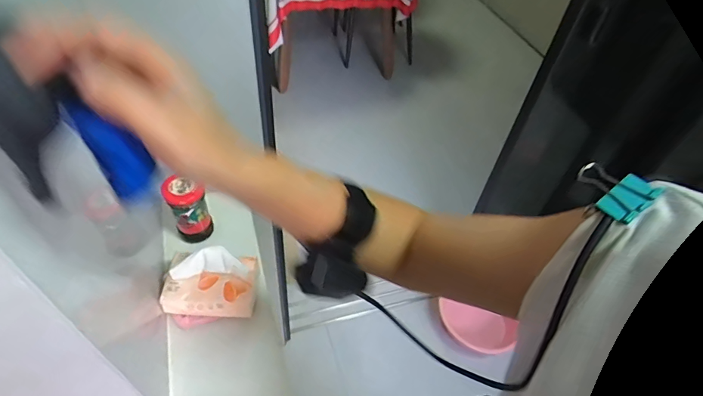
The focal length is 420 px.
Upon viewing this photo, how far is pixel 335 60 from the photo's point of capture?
2.60 metres

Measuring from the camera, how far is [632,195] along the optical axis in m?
0.24

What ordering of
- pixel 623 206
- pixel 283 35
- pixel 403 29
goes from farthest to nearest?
pixel 403 29 → pixel 283 35 → pixel 623 206

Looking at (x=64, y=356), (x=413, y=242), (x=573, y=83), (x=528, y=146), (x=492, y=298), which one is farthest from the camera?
(x=528, y=146)

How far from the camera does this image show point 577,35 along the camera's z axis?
1.09 m

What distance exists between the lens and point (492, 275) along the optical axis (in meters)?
0.33

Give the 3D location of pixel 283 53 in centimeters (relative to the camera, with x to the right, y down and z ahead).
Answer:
(-36.9, -78.9, 229.2)

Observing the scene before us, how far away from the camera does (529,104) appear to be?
1.40 metres

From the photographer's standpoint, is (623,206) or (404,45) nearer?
(623,206)

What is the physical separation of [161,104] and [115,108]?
0.02 meters

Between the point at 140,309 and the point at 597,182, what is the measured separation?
5.905ft

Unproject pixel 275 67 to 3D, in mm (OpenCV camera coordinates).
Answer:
(-418, -718, 2315)

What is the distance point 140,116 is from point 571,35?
1.16 meters

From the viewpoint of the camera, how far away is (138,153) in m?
0.23

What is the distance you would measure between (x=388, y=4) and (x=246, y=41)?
1815 mm

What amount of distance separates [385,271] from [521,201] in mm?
1696

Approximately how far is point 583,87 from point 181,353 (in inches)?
54.30

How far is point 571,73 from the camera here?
1279 millimetres

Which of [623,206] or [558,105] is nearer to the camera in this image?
[623,206]

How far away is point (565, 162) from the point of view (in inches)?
67.81

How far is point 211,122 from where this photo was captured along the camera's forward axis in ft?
0.81

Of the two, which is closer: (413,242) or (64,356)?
(413,242)

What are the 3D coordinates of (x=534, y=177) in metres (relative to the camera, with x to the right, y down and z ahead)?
(0.782, -0.089, 1.794)
